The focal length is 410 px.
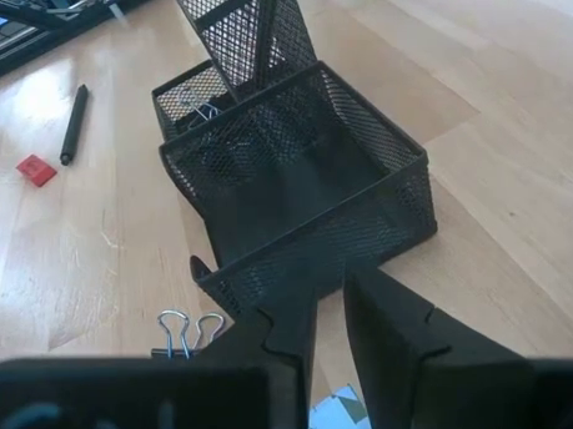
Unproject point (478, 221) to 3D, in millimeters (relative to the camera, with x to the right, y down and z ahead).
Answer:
(91, 3, 189)

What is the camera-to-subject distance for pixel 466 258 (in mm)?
179

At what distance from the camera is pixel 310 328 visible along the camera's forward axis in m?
0.069

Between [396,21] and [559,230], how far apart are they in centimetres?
22.7

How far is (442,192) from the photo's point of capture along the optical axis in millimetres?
207

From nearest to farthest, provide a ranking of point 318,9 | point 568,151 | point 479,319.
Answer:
point 479,319 → point 568,151 → point 318,9

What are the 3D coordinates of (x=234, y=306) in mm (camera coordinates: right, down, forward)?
(-23, 40, 179)

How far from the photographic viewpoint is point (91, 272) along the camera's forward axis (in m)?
0.263

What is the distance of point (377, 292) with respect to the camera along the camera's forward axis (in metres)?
0.084

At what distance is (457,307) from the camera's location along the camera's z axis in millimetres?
167

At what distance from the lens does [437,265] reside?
183 millimetres

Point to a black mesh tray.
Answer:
(297, 175)

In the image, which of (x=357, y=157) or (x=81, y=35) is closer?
(x=357, y=157)

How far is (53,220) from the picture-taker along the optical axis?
31.9 centimetres

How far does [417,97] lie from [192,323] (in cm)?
19.3

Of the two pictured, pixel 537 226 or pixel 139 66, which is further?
pixel 139 66

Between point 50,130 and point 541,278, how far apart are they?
0.457 metres

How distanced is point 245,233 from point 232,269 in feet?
0.227
